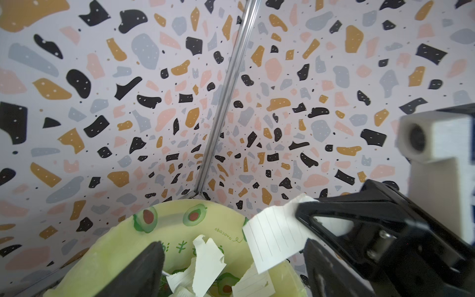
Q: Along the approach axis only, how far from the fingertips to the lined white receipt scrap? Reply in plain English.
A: It's 38 mm.
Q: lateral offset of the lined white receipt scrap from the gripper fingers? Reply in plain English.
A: 36 mm to the right.
